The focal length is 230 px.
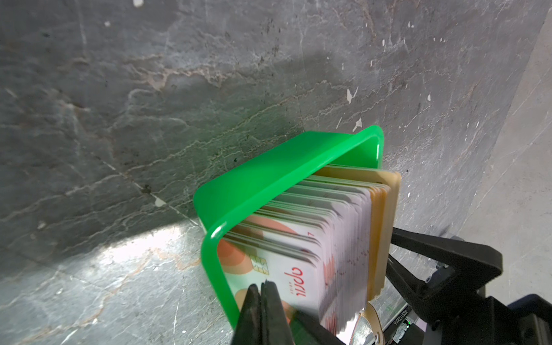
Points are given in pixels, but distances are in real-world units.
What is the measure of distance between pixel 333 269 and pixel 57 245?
0.349ft

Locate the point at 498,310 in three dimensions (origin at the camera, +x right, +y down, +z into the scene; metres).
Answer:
(0.128, 0.075, 0.141)

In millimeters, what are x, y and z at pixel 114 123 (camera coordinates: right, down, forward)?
(-57, -16, 76)

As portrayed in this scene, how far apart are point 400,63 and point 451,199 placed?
0.342m

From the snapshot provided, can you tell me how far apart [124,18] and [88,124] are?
0.034 m

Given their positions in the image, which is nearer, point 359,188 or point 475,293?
point 359,188

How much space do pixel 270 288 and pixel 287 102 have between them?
8.4cm

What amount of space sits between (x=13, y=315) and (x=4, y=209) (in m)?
0.039

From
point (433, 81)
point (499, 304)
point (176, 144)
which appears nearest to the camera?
point (176, 144)

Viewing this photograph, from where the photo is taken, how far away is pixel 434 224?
39.4 centimetres

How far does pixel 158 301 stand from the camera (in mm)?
111

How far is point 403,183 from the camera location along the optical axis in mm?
257

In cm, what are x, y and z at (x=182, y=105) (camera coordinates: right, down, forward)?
(-3.8, -2.5, 8.9)

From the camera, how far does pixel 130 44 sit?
0.237ft

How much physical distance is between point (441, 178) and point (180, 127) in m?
0.368

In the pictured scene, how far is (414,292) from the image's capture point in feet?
0.557

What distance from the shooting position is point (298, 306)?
0.339 ft

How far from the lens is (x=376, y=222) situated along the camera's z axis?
0.111 metres

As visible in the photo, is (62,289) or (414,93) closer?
(62,289)

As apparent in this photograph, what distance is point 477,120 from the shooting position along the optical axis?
35.6 centimetres

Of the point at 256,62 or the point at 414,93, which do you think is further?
the point at 414,93

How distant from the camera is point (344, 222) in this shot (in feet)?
0.311

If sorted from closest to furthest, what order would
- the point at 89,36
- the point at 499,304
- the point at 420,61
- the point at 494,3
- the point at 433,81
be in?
the point at 89,36
the point at 499,304
the point at 420,61
the point at 433,81
the point at 494,3
